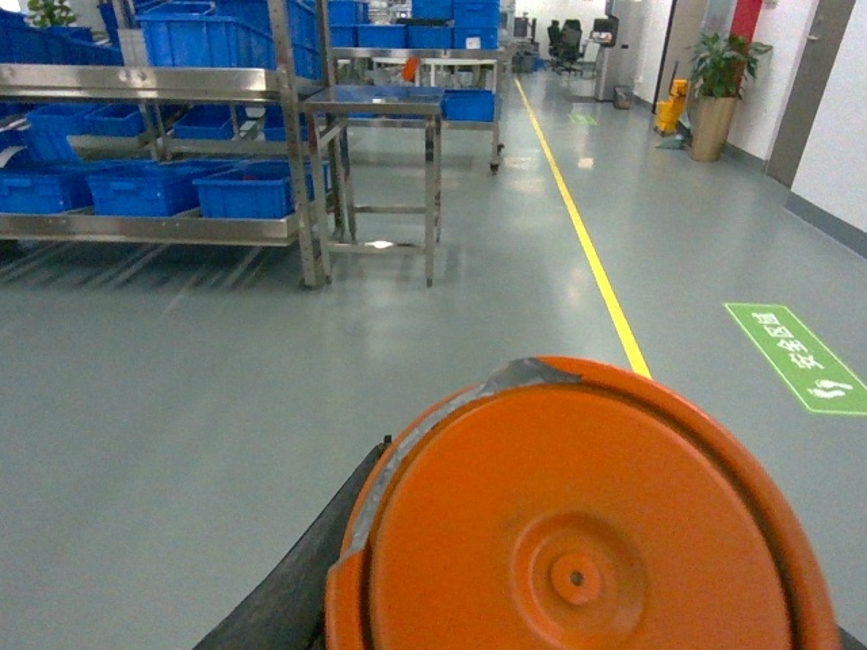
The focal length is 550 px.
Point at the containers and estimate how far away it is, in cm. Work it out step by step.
Location: (251, 190)
Edges: (197, 189), (291, 189)
Size in the image = 291 - 197 = 94 px
Physical size ≈ 36.4 cm
Distance from the camera = focal length × physical size / size in the image = 550 × 36.4 / 94 = 213.0 cm
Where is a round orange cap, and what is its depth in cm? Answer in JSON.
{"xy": [583, 530], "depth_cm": 7.6}
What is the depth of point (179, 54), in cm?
187.5
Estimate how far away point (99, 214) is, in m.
2.24
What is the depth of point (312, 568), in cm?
7.4
